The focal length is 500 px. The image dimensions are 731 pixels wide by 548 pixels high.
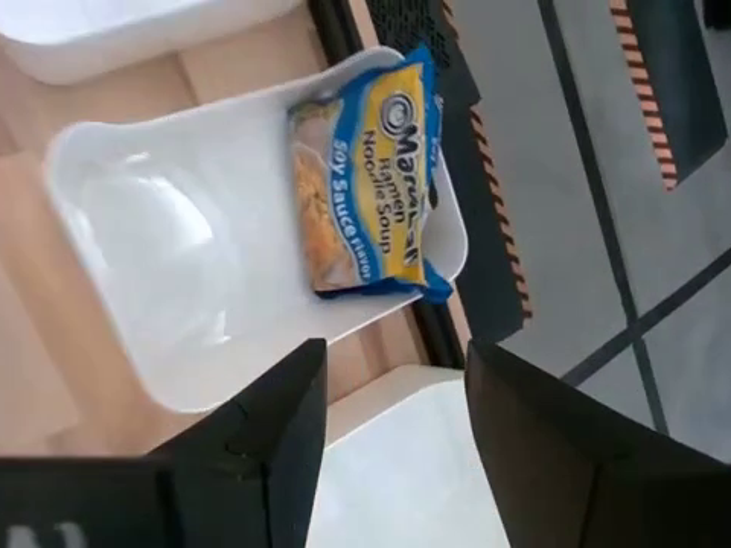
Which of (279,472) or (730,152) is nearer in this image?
(279,472)

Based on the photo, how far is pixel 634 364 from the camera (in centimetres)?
189.6

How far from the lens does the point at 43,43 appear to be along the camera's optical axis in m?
0.192

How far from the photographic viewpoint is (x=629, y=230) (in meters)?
1.870

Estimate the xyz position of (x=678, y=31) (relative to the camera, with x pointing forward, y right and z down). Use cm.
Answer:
(200.2, 126.0, -97.9)

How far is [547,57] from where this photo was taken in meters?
1.651

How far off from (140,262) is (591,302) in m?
1.758

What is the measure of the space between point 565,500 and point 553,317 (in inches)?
67.79

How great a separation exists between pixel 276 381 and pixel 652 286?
218.7cm

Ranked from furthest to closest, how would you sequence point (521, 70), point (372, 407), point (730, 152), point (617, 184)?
point (730, 152) → point (617, 184) → point (521, 70) → point (372, 407)

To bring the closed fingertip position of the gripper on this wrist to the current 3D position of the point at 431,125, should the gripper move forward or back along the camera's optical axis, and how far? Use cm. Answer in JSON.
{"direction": "forward", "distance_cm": 13.9}

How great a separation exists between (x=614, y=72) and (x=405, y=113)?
75.66 inches

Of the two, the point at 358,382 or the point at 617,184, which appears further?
the point at 617,184

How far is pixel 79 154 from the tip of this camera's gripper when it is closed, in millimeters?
181

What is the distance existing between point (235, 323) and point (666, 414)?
2.207 metres

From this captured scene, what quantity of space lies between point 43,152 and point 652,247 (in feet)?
6.975

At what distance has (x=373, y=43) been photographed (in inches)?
13.18

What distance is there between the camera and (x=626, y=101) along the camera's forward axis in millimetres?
1855

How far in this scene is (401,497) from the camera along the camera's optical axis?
0.367 m

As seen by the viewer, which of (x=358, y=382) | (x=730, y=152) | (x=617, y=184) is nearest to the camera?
(x=358, y=382)

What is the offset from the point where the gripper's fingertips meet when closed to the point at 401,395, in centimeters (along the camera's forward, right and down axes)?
(21.1, 1.5, 5.9)

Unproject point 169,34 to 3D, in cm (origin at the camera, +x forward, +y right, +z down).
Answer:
(24.8, -10.0, -12.3)

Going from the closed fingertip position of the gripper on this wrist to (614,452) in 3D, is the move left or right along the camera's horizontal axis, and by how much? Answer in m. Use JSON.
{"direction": "right", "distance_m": 0.023}

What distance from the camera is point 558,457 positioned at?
0.067 meters

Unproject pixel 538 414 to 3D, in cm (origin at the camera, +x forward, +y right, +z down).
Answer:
(7.1, 2.5, 2.0)

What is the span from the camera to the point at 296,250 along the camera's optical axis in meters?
0.327

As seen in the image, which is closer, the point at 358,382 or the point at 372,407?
the point at 372,407
